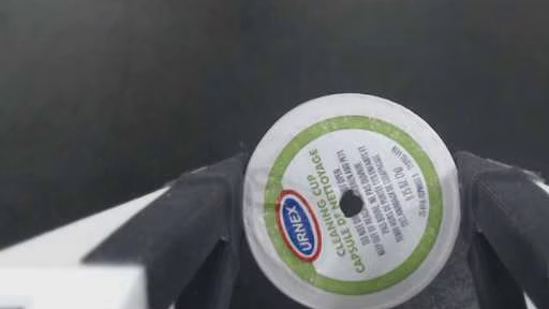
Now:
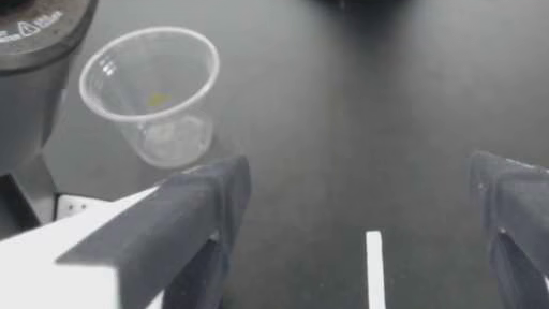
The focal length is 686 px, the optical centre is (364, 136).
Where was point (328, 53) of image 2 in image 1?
out of view
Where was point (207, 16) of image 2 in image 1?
out of view
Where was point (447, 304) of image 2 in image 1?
out of view
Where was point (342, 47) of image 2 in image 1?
out of view
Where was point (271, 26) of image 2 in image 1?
out of view
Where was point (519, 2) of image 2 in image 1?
out of view
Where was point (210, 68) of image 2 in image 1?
out of view
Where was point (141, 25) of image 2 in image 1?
out of view
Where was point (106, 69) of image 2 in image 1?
out of view
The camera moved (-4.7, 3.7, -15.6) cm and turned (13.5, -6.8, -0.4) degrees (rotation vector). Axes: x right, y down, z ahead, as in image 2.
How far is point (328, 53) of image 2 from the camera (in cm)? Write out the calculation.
Match in image 1: out of view, so can't triangulate
Depth: about 56.0 cm
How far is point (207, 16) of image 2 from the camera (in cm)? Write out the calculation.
Match in image 1: out of view, so can't triangulate
Depth: about 59.6 cm
